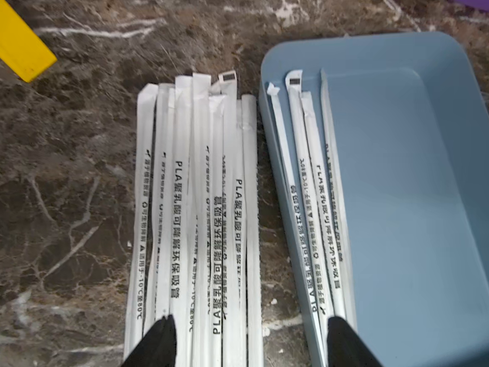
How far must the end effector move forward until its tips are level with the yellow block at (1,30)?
15.8 centimeters more.
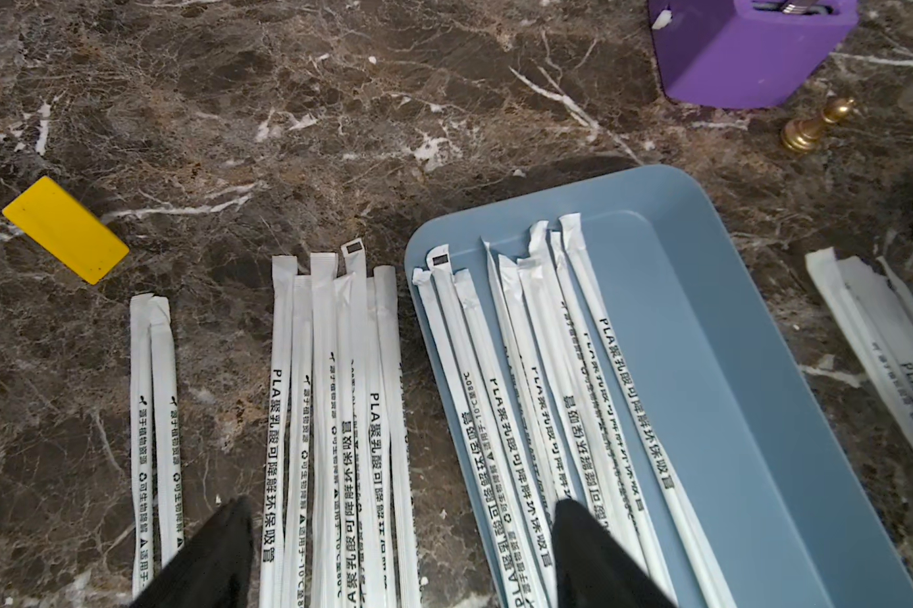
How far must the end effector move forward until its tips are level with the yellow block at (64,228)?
17.6 centimeters more.
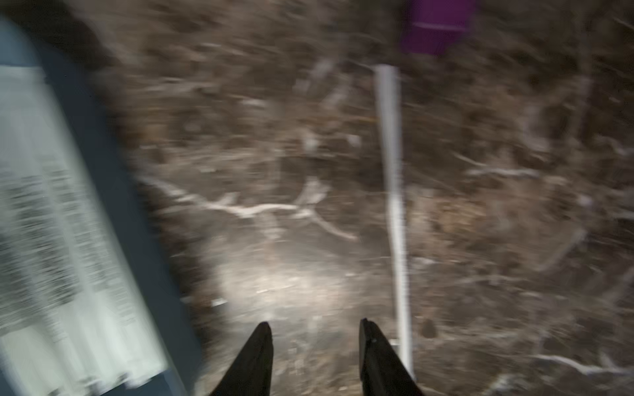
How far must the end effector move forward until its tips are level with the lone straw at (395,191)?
8.8 centimeters more.
